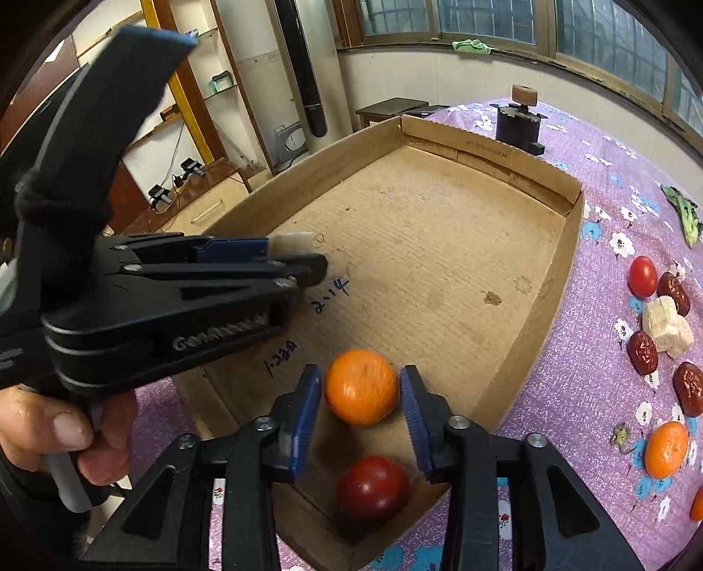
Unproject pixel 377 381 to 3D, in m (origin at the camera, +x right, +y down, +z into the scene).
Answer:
(0.008, 0.033, 0.108)

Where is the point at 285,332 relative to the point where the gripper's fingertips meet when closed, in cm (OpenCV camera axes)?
(-4.4, -1.9, 2.6)

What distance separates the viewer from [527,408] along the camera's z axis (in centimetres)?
11.5

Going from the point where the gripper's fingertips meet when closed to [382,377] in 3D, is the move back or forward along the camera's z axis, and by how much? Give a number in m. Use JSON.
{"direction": "back", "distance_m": 0.019}

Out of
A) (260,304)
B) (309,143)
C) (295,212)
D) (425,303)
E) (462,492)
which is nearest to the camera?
(462,492)

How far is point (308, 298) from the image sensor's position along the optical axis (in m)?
0.166

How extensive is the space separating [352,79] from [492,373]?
210.3 centimetres

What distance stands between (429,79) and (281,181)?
1.532 metres

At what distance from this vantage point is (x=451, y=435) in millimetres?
71

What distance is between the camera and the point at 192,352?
0.203 ft

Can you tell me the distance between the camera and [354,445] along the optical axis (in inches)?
4.65

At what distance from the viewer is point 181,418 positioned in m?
0.134

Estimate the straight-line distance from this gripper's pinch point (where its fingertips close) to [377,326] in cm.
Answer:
3.3

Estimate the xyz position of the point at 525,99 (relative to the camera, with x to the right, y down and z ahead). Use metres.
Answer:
(0.197, -0.240, 0.205)

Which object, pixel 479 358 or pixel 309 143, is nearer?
pixel 479 358

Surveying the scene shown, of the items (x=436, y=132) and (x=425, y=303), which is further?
(x=436, y=132)

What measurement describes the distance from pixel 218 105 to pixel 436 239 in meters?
1.941

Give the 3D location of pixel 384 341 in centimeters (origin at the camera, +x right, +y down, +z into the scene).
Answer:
(1.4, 2.1, 14.5)

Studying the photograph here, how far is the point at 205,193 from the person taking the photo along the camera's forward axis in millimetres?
1315

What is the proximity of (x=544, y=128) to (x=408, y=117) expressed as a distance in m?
0.297

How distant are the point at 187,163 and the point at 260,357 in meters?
1.910

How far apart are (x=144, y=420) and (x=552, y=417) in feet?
0.840

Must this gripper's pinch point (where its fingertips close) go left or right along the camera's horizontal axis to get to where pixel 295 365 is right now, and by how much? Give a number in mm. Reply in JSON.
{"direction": "left", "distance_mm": 36}

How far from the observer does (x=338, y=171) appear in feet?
0.750

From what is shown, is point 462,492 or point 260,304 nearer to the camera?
point 462,492

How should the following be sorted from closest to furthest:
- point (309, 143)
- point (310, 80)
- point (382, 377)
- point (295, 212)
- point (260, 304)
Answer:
point (260, 304), point (382, 377), point (295, 212), point (310, 80), point (309, 143)

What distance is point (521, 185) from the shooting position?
202mm
